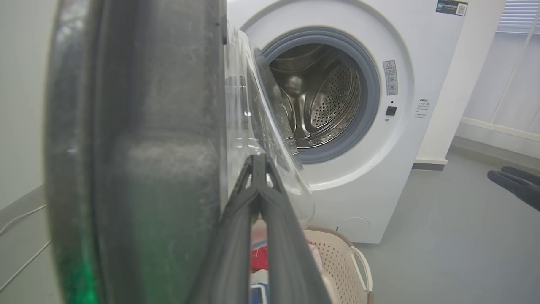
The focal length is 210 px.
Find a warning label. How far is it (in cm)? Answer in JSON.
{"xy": [390, 72], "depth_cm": 47.8}
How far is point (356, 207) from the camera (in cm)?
62.4
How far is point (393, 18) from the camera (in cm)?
42.1
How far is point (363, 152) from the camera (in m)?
0.565
